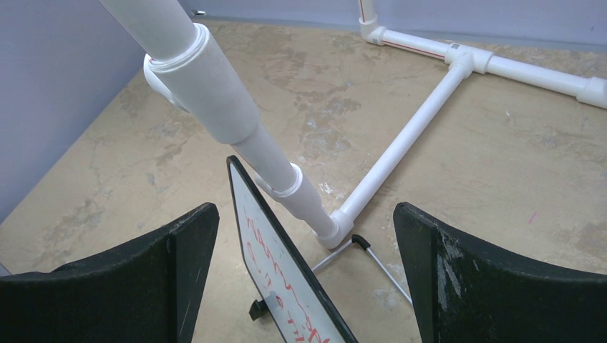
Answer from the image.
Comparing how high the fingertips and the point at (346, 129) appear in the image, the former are lower.
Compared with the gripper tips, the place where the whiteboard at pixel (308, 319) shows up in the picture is lower.
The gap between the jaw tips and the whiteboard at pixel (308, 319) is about 12 cm.
